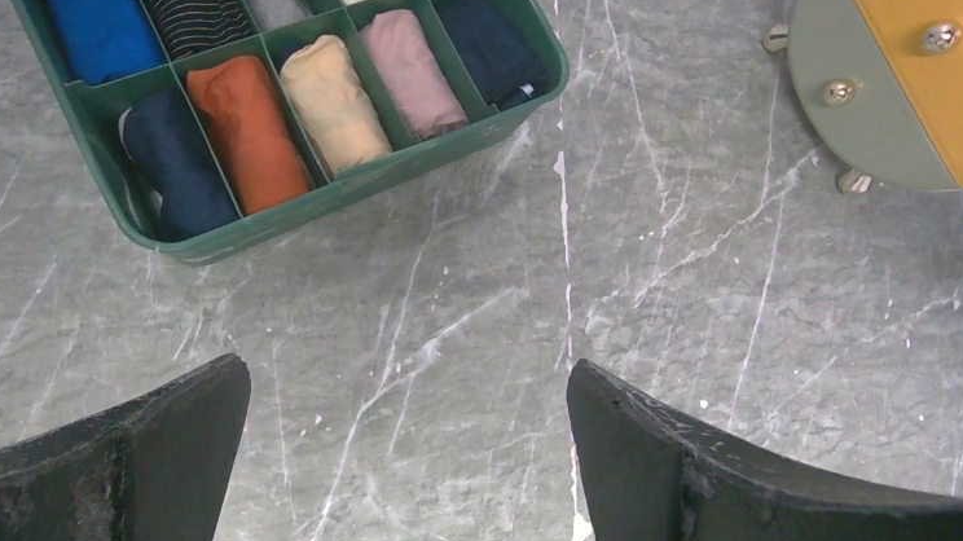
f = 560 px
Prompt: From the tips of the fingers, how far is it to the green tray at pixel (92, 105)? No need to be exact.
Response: 308 mm.

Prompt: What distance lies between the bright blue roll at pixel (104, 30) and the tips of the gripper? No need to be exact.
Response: 332 mm.

